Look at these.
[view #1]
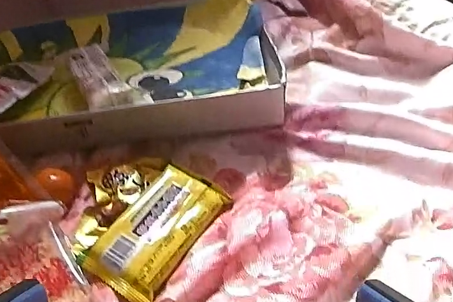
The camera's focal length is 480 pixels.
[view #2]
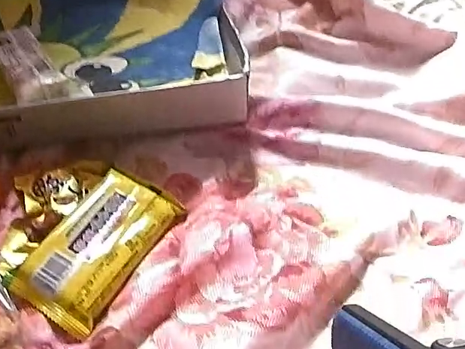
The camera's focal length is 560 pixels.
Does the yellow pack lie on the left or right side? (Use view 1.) left
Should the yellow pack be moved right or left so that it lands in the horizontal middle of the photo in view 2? right
